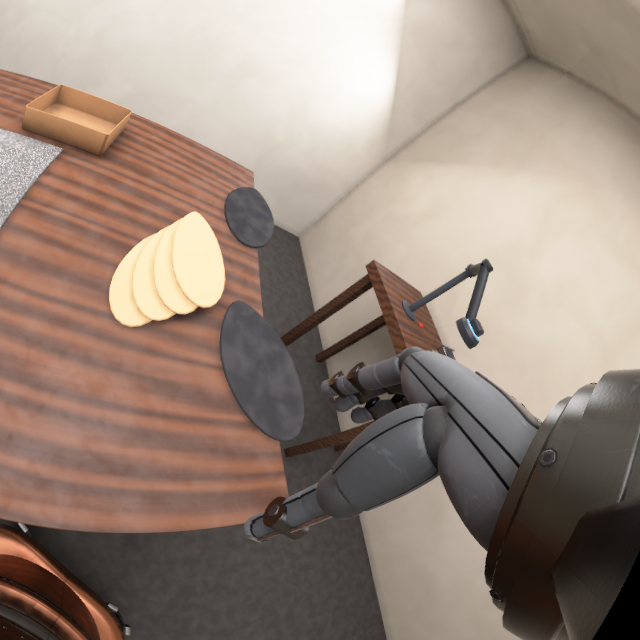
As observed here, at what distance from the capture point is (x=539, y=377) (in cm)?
95.4

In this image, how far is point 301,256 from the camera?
2349mm

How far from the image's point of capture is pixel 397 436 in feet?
0.24

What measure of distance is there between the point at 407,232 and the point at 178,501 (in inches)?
67.74

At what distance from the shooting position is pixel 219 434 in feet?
1.26

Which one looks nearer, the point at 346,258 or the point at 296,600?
the point at 296,600

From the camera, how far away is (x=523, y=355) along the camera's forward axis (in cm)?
103.0

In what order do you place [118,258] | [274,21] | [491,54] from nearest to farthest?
1. [118,258]
2. [274,21]
3. [491,54]

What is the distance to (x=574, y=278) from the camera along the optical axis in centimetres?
90.4

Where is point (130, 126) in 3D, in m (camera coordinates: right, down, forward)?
(-0.512, -0.523, 0.531)

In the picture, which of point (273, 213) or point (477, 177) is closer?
point (477, 177)

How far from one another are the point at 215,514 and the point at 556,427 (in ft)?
1.34

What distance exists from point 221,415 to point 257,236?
452 millimetres

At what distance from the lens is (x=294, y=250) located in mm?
2318

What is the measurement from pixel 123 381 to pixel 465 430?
0.40 meters

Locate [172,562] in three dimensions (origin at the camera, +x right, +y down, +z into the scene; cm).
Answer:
(-53.2, 87.4, 67.4)

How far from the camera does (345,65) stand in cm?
125.2

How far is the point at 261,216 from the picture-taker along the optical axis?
743 mm

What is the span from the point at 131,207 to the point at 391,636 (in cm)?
229.3

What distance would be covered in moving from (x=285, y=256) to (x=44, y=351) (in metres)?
2.01

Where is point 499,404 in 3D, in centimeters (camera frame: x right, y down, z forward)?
(4.7, 2.2, 6.3)

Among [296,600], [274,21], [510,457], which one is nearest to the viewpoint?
[510,457]

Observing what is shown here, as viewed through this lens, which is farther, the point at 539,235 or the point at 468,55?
the point at 468,55
